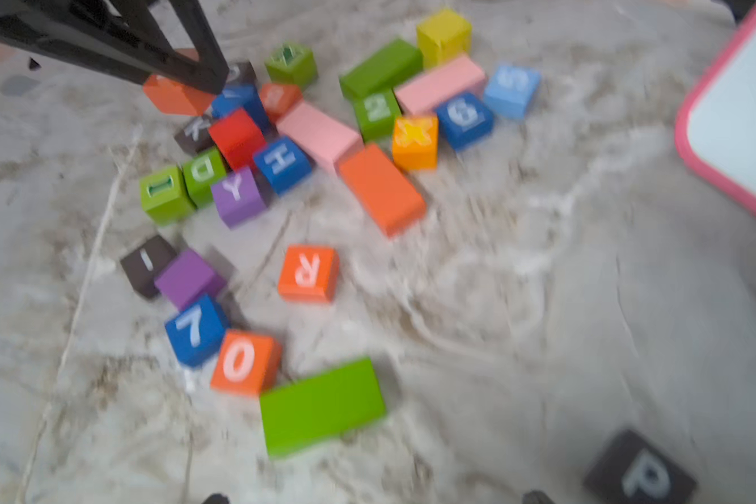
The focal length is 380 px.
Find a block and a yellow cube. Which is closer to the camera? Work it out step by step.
Block: at (314, 409), depth ≈ 18.7 cm
Yellow cube: at (447, 29), depth ≈ 27.2 cm
Compare the depths: 18.7 < 27.2
Answer: block
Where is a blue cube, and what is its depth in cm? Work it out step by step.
Location: (511, 88)
Opposite edges: (489, 80), (531, 98)
Span in the image = √((531 - 489)² + (98 - 80)²) = 46 px
Actual span ≈ 3.1 cm
Depth = focal length · actual span / span in the image = 380 · 3.1 / 46 = 25.6 cm
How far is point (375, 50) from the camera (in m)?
0.32
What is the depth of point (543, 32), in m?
0.30
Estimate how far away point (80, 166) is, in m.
0.32
